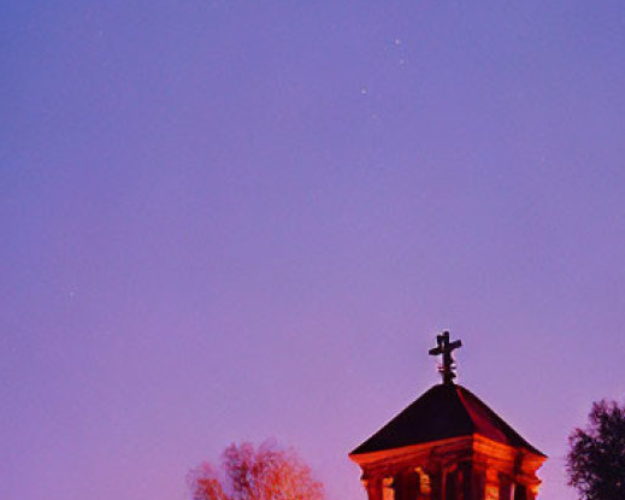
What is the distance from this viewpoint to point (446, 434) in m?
35.3

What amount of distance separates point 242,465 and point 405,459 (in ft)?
35.2

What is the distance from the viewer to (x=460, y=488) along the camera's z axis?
3490cm

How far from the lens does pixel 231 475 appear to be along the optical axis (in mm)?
44851

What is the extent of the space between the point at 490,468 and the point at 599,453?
178 inches

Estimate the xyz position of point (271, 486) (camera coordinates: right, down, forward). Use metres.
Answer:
(-1.49, 8.65, 44.58)

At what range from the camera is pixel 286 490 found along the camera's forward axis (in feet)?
146

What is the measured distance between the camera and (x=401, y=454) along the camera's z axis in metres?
35.9

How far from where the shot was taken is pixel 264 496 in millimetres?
44533

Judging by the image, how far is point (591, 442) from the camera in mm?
38687

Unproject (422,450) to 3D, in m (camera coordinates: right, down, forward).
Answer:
(3.22, 5.88, 35.49)

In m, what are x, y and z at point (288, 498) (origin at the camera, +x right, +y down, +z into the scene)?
(-0.87, 9.07, 44.45)

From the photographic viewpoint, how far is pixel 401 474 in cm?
3625

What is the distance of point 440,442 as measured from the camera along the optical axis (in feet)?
115

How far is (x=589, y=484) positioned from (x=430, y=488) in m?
5.77
